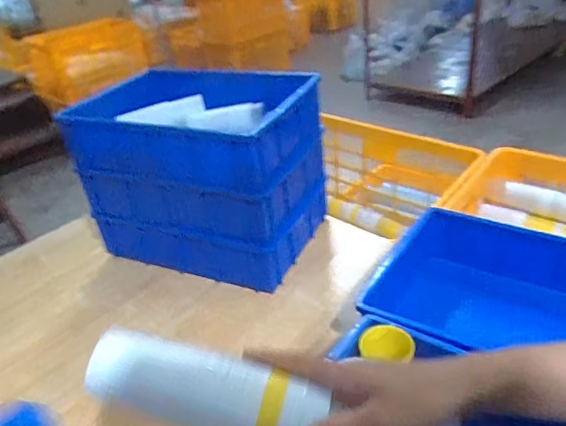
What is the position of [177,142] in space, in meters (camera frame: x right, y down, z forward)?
(-0.157, -0.105, 0.739)

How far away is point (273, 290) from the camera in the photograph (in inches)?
33.47

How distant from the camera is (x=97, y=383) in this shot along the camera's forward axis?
0.368 meters

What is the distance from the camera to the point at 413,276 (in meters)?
0.774

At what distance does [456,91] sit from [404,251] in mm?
2115

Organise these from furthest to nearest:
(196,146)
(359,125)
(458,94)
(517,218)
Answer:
(458,94), (359,125), (517,218), (196,146)

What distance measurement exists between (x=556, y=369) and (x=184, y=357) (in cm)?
27.1

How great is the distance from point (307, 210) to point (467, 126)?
5.883 ft

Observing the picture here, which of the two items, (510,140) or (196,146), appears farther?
(510,140)

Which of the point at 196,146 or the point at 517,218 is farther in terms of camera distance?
the point at 517,218

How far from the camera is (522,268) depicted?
744mm

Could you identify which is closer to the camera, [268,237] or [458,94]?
[268,237]

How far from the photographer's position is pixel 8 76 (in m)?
2.507

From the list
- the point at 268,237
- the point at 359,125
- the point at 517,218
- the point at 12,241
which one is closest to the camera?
the point at 268,237

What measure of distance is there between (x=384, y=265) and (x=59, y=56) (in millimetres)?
2444

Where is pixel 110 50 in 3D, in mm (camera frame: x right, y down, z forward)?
(-918, -867, 2633)

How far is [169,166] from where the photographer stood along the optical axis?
771 millimetres

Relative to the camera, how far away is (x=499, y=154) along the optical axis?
1.100 metres

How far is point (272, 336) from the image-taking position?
0.786m

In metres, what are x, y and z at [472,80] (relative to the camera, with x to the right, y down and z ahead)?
(1.002, -0.699, 2.609)

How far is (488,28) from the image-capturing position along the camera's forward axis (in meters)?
2.547

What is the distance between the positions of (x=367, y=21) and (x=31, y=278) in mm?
2298

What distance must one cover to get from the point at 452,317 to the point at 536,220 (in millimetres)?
439
